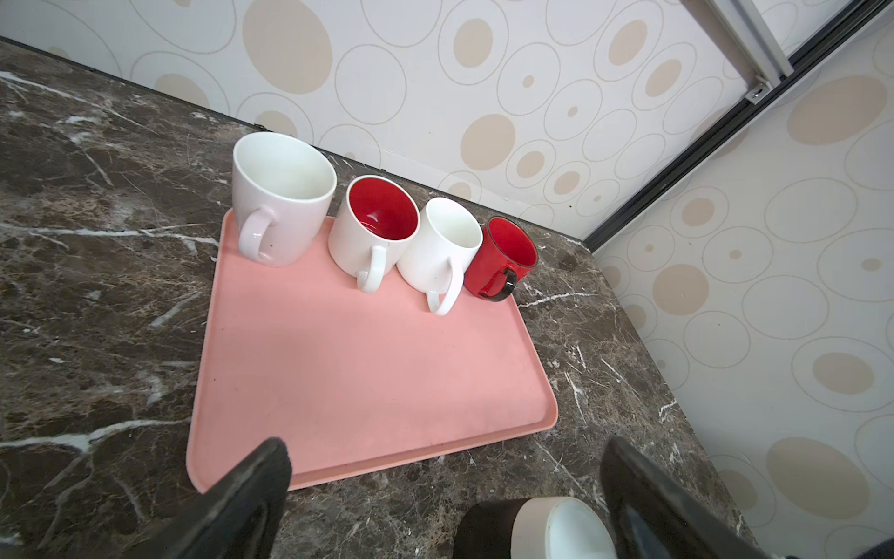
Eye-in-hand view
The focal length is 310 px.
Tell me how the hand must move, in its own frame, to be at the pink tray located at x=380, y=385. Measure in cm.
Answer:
Measured from the fingertips in the gripper's frame, the pink tray located at x=380, y=385 lies 6.0 centimetres to the left, 13.8 centimetres down and 17.2 centimetres forward.
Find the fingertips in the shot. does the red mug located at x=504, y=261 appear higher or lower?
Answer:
The red mug located at x=504, y=261 is higher in the shot.
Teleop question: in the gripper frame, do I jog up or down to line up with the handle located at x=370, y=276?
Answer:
In the end effector's frame, the vertical direction toward the handle located at x=370, y=276 is down.
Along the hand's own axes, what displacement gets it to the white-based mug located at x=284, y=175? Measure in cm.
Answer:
You'd move 14.9 centimetres to the left, 3.7 centimetres up and 25.2 centimetres forward.
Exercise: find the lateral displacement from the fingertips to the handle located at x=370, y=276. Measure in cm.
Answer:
Best guess: 6.9 centimetres to the left.
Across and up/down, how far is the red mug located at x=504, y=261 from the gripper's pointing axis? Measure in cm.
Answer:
Aligning the claw with the red mug located at x=504, y=261 in the end effector's frame takes 8.3 centimetres to the right and 7.2 centimetres down.
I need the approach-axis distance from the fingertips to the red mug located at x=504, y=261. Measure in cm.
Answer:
Roughly 30.6 centimetres.
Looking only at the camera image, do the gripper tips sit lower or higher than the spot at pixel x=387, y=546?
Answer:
The gripper tips are higher in the camera image.
